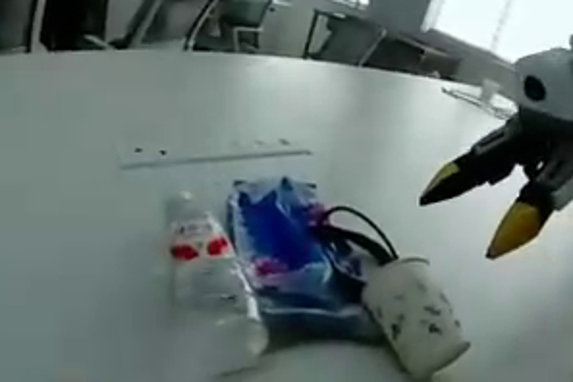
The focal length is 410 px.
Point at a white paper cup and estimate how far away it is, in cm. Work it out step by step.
Pixel: (404, 298)
Opposite edges: (385, 332), (446, 300)
Size in the image = sqrt((446 - 385)^2 + (332 - 300)^2) = 69 px
Physical size: about 5.4 cm
Distance = focal length * physical size / size in the image = 410 * 5.4 / 69 = 32.1 cm
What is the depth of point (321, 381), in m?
0.285
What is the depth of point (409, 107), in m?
1.095
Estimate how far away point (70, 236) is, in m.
0.320
